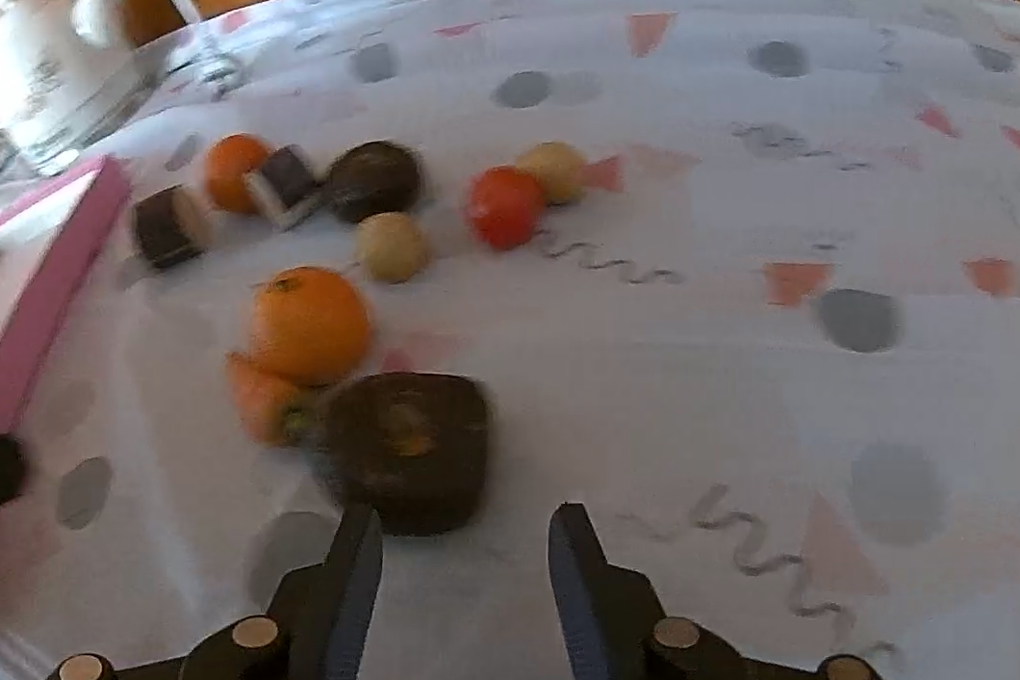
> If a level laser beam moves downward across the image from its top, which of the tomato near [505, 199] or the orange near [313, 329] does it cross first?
The tomato
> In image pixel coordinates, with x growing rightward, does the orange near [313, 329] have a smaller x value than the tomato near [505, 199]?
Yes
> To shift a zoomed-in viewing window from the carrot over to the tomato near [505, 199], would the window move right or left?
Right
